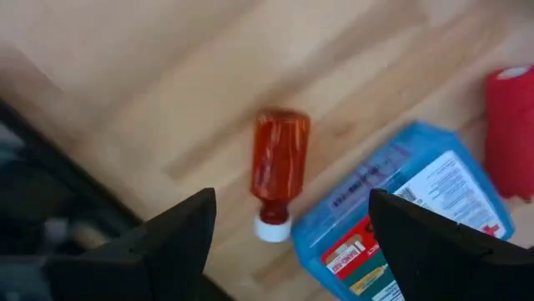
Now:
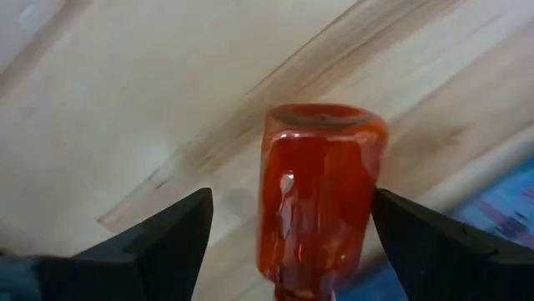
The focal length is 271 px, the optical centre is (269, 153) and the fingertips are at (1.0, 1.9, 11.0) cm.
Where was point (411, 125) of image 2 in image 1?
[327, 121]
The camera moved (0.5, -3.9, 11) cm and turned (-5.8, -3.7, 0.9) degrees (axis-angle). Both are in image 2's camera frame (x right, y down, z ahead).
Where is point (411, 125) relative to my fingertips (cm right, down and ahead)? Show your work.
Match in image 1: (327, 121)
Lens distortion: small
Corrected for the turn = (327, 121) rotated by (5.8, 3.7, -0.9) degrees = (346, 91)
Disparity in x = 346 - 411 = -65 px
Pixels from centre = 346 - 269 = 77 px
Depth = (focal length * move right - pixels from centre * move ahead) / disparity = (271 * 0.5 - 77 * 11) / (-65) = (135.5 - 847) / (-65) = -711.5 / (-65) = 10.9 cm
Right of the camera = (x - centre x) * depth / focal length = (411 - 269) * 10.9 / 271 = 5.7 cm
Down from the camera = (y - centre y) * depth / focal length = (125 - 153) * 10.9 / 271 = -1.1 cm
Offset = (right, down, depth) - fingertips = (5.7, -1.1, 10.9) - (1.0, 1.9, 11.0) = (4.7, -3.0, -0.1) cm
Between the fingers? no
